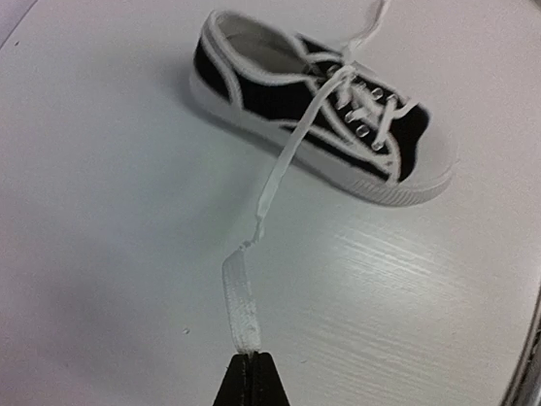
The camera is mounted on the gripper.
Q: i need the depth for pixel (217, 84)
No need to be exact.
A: 23 centimeters.
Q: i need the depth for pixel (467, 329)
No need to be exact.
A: 27 centimeters.
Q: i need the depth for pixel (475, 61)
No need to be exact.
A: 32 centimeters.
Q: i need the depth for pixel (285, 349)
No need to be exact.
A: 25 centimeters.
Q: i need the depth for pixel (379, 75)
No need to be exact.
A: 31 centimeters.
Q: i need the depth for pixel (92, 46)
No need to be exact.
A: 29 centimeters.
